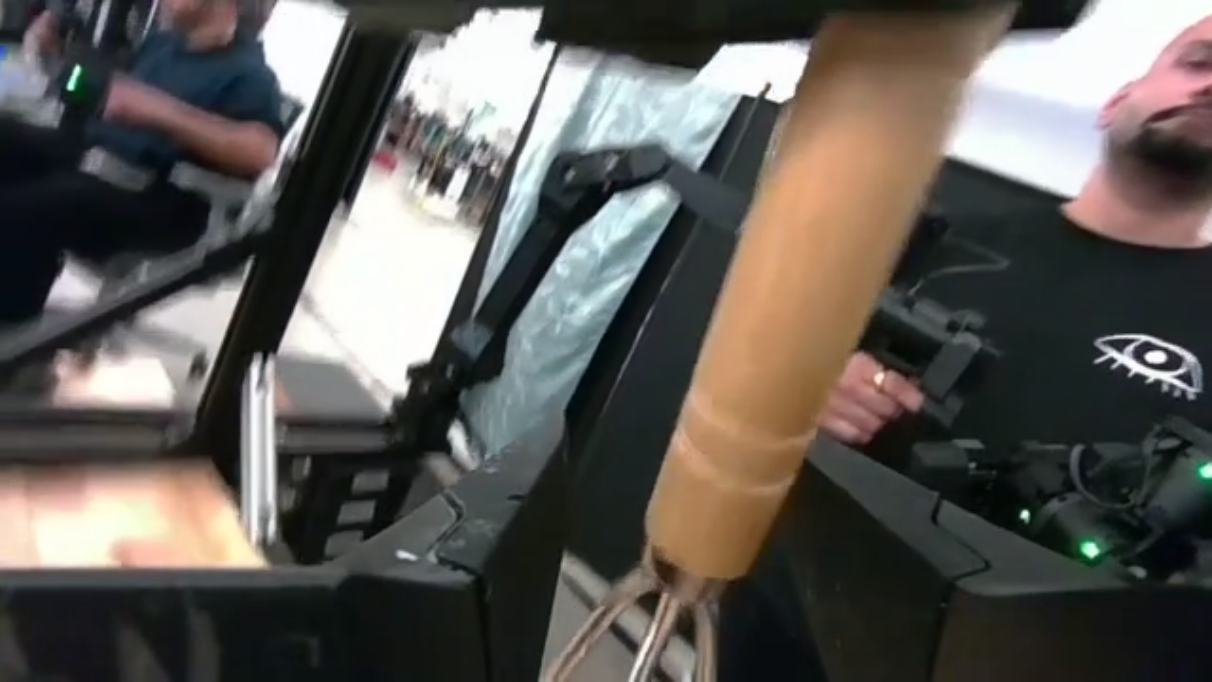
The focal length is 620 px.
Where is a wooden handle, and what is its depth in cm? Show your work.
Location: (786, 324)
Opposite edges: (738, 240), (874, 303)
Apparent size = sqrt((874 - 738)^2 + (303 - 240)^2) = 150 px
Actual size ≈ 1.7 cm
Depth = focal length * actual size / apparent size = 620 * 1.7 / 150 = 7.0 cm
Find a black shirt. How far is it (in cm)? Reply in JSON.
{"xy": [1120, 302], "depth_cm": 65.1}
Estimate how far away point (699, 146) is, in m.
2.126
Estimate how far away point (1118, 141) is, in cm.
70.8
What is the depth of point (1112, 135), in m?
0.718
